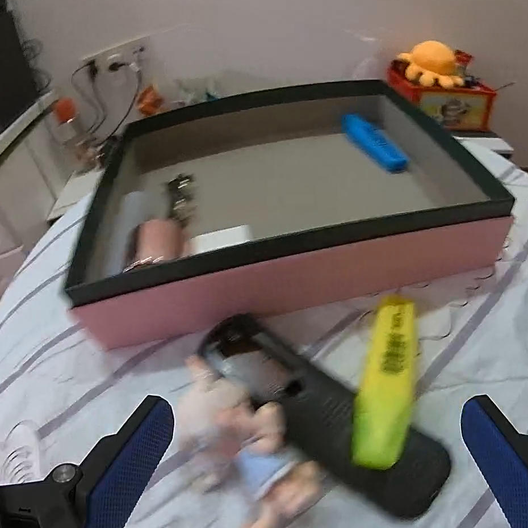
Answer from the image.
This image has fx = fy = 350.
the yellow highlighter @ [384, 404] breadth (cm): 2.6
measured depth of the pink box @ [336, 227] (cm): 17.4
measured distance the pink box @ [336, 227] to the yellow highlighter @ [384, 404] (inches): 3.5
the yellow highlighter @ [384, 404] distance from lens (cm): 14.9
